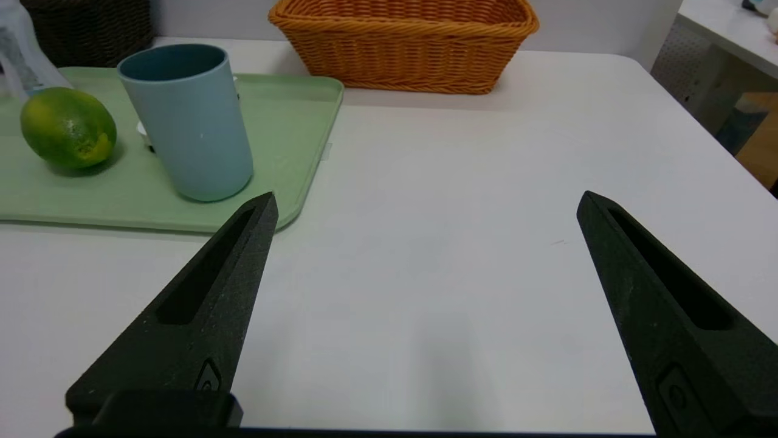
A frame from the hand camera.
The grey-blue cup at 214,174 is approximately 0.065 meters in width.
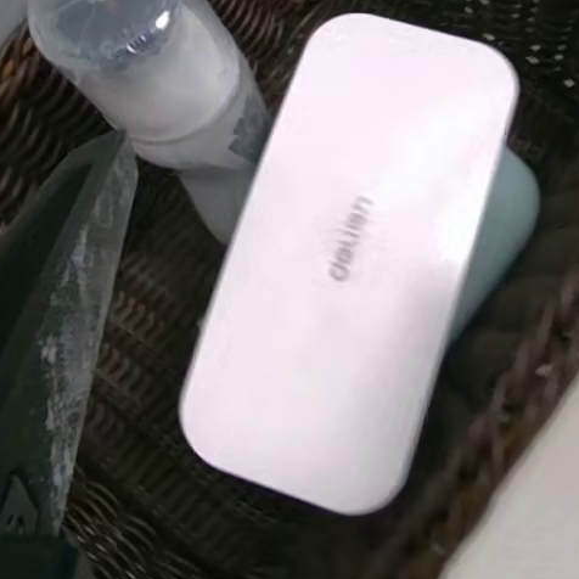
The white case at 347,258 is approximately 0.062 meters in width.
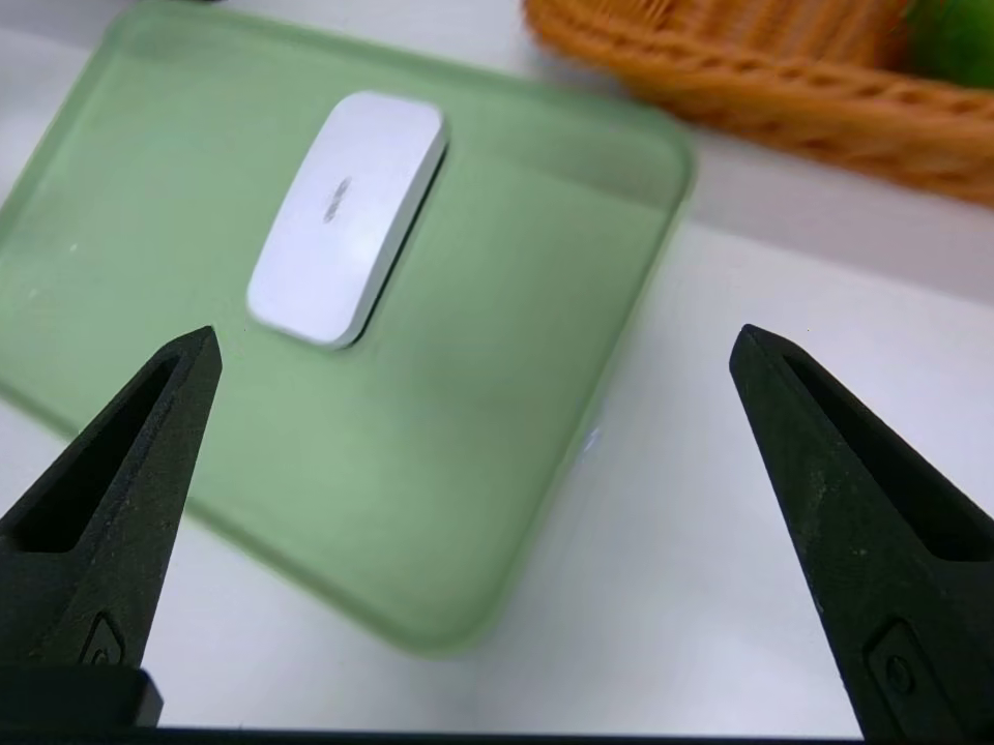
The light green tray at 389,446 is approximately 0.271 meters in width.
